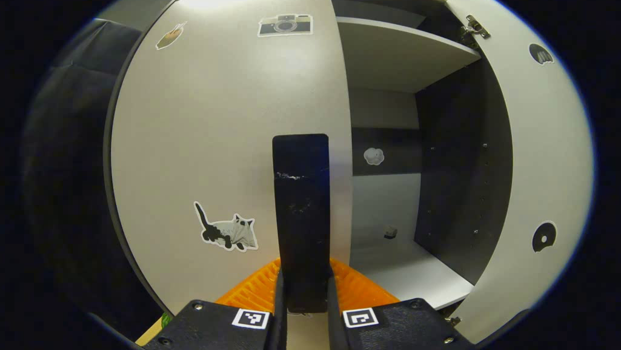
distance camera to the shoe cabinet near (401, 55) - 23.5 cm
distance camera to the surface at (444, 174) - 34.9 cm
distance camera to the surface at (274, 49) - 12.8 cm
distance camera to the surface at (328, 150) - 10.0 cm
distance camera to the surface at (173, 84) - 13.0 cm
